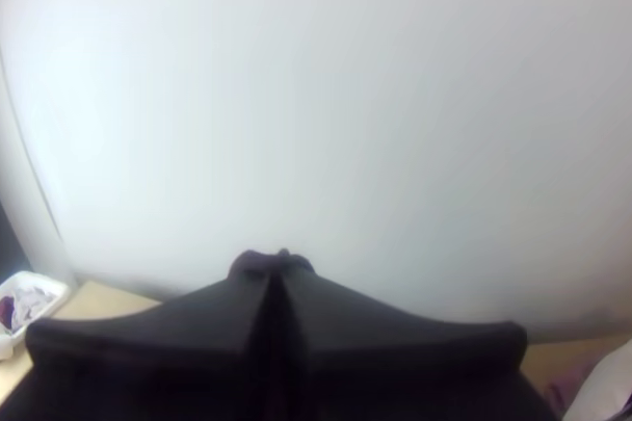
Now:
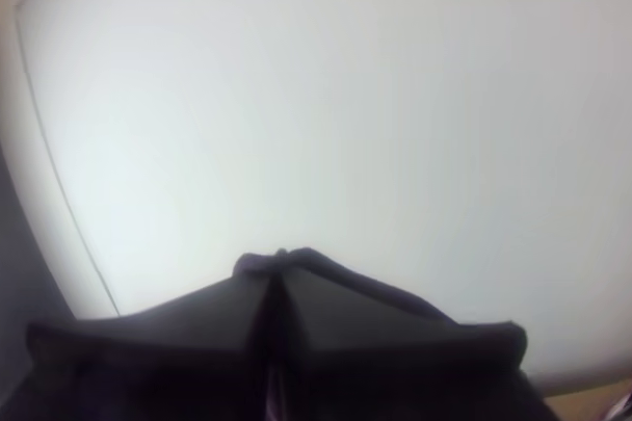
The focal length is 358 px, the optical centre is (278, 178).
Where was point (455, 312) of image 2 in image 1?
[414, 233]
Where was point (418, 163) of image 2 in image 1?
[377, 49]
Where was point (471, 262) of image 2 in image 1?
[434, 172]
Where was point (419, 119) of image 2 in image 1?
[381, 0]
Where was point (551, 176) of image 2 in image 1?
[529, 80]
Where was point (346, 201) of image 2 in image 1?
[295, 90]
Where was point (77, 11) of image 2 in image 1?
out of view
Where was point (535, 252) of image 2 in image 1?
[509, 168]
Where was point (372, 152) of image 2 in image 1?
[327, 34]
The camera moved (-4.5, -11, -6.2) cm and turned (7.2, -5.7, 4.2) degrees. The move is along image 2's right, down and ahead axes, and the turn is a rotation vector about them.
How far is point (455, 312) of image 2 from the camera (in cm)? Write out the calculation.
Same point in image 1: (414, 233)
Lens distortion: too large to triangulate
Depth ≈ 57.1 cm
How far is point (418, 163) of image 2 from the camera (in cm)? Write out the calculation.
Same point in image 1: (377, 49)
Lens distortion: too large to triangulate
Depth ≈ 53.1 cm
